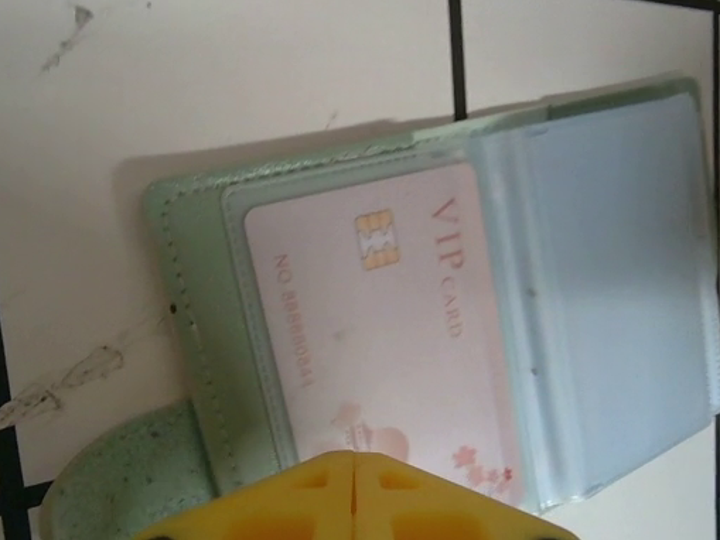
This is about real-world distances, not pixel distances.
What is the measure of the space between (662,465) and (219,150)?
0.531 ft

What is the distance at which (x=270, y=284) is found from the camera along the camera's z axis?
10.9cm

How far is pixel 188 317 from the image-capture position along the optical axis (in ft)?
0.342

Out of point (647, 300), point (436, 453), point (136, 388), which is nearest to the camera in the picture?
point (136, 388)

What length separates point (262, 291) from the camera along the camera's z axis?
4.29 inches

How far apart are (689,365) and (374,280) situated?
11.6cm

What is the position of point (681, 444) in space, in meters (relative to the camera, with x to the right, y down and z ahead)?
(0.102, 0.055, 0.178)

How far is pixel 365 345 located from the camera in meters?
0.119

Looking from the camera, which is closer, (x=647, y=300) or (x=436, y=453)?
(x=436, y=453)

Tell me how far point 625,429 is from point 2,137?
166 millimetres

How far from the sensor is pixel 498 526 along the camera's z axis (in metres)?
0.067

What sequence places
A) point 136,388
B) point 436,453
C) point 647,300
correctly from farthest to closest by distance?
point 647,300 > point 436,453 > point 136,388

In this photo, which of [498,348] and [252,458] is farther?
[498,348]

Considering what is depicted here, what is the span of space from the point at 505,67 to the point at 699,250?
89 millimetres

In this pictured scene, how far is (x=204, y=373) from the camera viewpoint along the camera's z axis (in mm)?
106

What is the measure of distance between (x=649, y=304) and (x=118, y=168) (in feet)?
0.472

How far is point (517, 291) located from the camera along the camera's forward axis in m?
0.137

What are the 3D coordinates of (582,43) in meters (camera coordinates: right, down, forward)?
(0.058, -0.060, 0.148)

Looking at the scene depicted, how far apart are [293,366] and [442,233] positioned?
4.4 centimetres

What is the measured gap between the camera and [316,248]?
11.3 centimetres

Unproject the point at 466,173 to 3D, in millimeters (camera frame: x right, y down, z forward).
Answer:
(24, -22, 130)

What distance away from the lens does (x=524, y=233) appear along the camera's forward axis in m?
0.138

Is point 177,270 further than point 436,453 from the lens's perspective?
No
